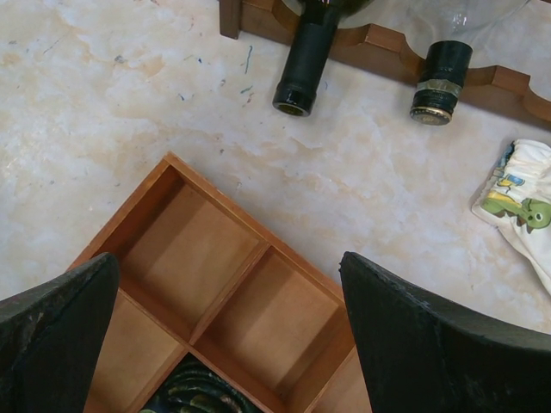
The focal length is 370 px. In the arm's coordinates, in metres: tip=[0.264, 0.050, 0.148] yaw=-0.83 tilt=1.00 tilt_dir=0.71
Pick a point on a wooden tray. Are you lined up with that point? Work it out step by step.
Wooden tray: pixel (225, 300)
Where the gripper would land if it went straight down: (223, 258)
Error right in the image ≈ 0.000 m
Error up in the image ≈ -0.026 m
Image right, in the arm's axes = (cos(yaw), sin(yaw)) = (cos(-0.83), sin(-0.83)) = (0.675, -0.738)
Image up, in the arm's axes = (-sin(yaw), cos(yaw)) = (0.738, 0.675)
Move = error right · image right + error up · image up = 0.000 · (0.675, -0.738) + (-0.026) · (0.738, 0.675) = (-0.019, -0.018) m
Target = tip + move = (0.264, 0.050) + (-0.019, -0.018) = (0.245, 0.032) m
Length of the move = √((-0.019)² + (-0.018)²) = 0.026 m
Lined up (within 0.02 m)? 0.026 ≥ 0.02, so no
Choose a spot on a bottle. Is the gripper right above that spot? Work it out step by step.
Bottle: pixel (304, 49)
Where the gripper would land if it went straight down: (223, 258)
Error right in the image ≈ 0.053 m
Error up in the image ≈ 0.144 m
Image right, in the arm's axes = (cos(yaw), sin(yaw)) = (cos(-0.83), sin(-0.83)) = (0.675, -0.738)
Image up, in the arm's axes = (-sin(yaw), cos(yaw)) = (0.738, 0.675)
Move = error right · image right + error up · image up = 0.053 · (0.675, -0.738) + 0.144 · (0.738, 0.675) = (0.142, 0.058) m
Target = tip + move = (0.264, 0.050) + (0.142, 0.058) = (0.406, 0.108) m
Length of the move = √(0.142² + 0.058²) = 0.153 m
Lined up (within 0.02 m)? 0.153 ≥ 0.02, so no
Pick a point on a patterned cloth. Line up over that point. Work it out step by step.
Patterned cloth: pixel (541, 198)
Where the gripper would land if it went straight down: (223, 258)
Error right in the image ≈ 0.233 m
Error up in the image ≈ 0.044 m
Image right, in the arm's axes = (cos(yaw), sin(yaw)) = (cos(-0.83), sin(-0.83)) = (0.675, -0.738)
Image up, in the arm's axes = (-sin(yaw), cos(yaw)) = (0.738, 0.675)
Move = error right · image right + error up · image up = 0.233 · (0.675, -0.738) + 0.044 · (0.738, 0.675) = (0.190, -0.142) m
Target = tip + move = (0.264, 0.050) + (0.190, -0.142) = (0.454, -0.092) m
Length of the move = √(0.190² + (-0.142)²) = 0.237 m
Lined up already (within 0.02 m)? 0.237 ≥ 0.02, so no
